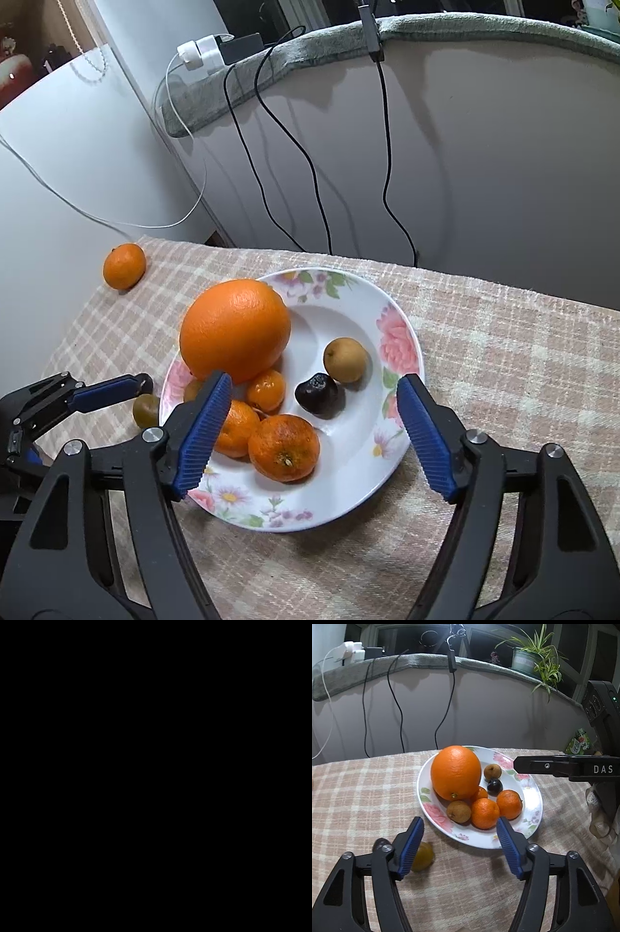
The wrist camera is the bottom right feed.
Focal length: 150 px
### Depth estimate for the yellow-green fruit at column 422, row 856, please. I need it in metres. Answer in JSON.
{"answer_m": 0.122}

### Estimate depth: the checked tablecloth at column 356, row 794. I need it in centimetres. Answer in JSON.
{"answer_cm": 17.5}

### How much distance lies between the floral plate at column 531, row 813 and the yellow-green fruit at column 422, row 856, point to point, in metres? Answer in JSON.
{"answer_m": 0.148}

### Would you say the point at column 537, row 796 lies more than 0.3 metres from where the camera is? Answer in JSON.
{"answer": false}

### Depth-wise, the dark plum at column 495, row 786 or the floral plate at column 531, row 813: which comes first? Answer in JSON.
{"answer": "floral plate"}

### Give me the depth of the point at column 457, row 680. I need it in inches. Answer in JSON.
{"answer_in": 13.4}

